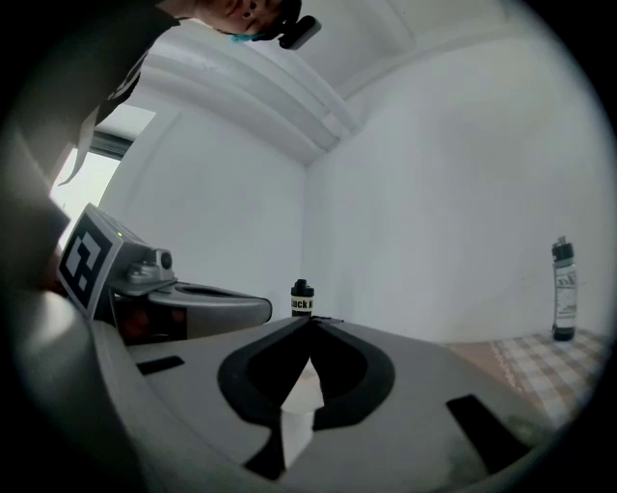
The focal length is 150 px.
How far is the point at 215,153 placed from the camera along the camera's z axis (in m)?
0.63

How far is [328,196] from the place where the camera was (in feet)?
2.77

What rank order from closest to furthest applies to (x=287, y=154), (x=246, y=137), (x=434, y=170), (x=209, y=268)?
1. (x=434, y=170)
2. (x=209, y=268)
3. (x=246, y=137)
4. (x=287, y=154)

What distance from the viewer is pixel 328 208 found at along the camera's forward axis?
824mm

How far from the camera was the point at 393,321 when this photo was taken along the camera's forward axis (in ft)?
1.47

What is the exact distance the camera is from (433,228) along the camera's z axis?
1.342ft

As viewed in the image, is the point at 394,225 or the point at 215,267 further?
the point at 215,267

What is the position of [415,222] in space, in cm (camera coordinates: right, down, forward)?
(38.7, -7.4, 46.2)

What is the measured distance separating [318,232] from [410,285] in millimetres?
548

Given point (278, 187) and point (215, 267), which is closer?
point (215, 267)

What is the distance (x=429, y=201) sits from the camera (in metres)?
0.43

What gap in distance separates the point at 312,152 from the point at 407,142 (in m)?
0.65

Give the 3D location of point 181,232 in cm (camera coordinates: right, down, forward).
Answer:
(-54.9, -4.5, 50.2)

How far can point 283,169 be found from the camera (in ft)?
3.04

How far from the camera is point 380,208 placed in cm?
58.0

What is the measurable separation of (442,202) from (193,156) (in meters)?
1.10

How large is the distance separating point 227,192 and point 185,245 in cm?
32.8

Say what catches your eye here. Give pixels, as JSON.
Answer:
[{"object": "cup", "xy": [299, 409]}]
